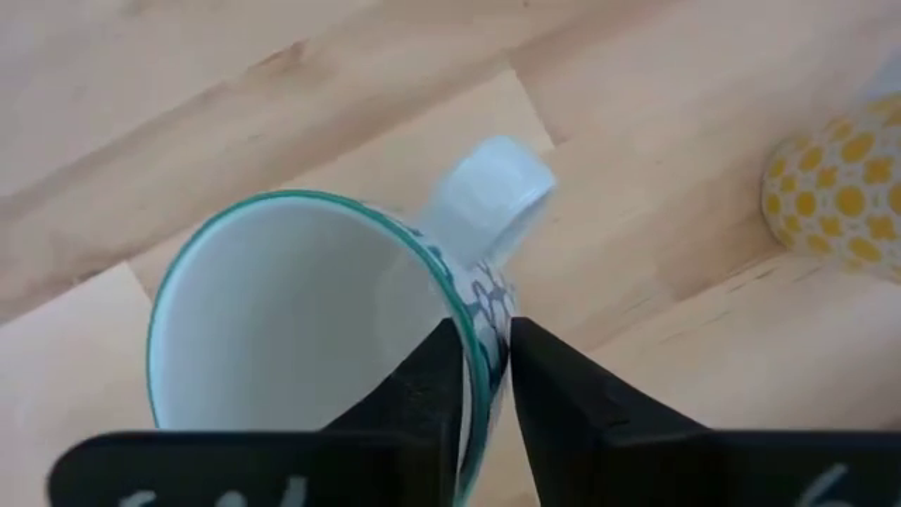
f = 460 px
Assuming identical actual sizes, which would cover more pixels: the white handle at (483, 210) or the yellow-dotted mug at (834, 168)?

the white handle

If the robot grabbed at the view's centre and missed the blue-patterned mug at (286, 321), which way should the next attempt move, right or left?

left

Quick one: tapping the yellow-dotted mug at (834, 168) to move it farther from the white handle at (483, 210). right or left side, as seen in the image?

left

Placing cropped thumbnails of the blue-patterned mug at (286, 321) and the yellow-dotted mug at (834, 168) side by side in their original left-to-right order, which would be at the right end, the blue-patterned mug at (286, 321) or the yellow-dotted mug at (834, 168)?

the yellow-dotted mug

